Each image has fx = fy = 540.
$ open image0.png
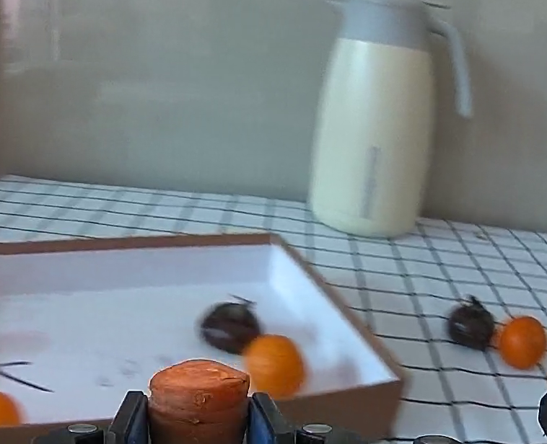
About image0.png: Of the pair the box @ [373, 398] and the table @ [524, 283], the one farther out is the table.
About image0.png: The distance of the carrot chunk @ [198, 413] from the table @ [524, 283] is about 50.1 cm.
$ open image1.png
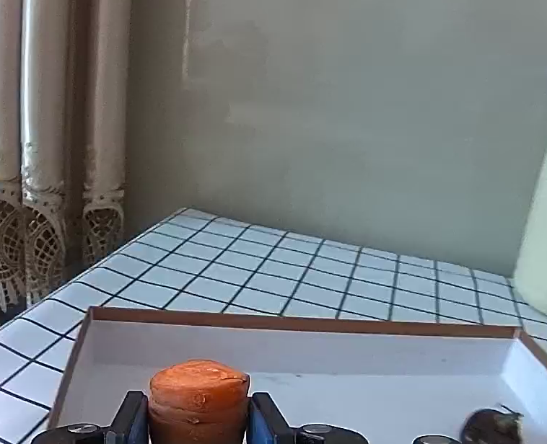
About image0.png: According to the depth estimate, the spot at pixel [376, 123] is 56.5 cm from the camera.
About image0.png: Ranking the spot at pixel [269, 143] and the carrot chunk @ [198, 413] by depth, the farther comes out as the spot at pixel [269, 143].
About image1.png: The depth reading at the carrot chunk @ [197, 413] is 12.7 cm.
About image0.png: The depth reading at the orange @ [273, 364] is 30.0 cm.
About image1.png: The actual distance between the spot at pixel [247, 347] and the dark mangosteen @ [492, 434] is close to 17.6 cm.
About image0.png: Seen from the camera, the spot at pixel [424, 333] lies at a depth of 42.0 cm.
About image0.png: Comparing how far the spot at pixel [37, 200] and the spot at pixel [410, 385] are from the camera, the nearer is the spot at pixel [410, 385].
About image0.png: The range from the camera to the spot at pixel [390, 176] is 58.0 cm.
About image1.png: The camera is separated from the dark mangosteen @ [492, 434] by 29.8 cm.
